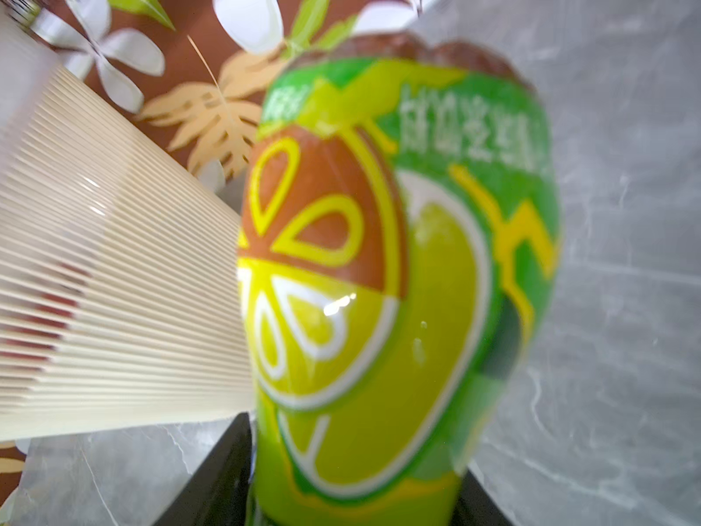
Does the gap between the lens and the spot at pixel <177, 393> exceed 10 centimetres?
Yes

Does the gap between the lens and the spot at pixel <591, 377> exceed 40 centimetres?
No

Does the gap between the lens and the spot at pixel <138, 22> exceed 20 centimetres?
Yes

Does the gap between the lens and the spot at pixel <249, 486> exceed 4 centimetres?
Yes

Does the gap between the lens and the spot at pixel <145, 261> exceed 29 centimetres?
No

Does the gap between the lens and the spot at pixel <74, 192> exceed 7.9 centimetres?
Yes

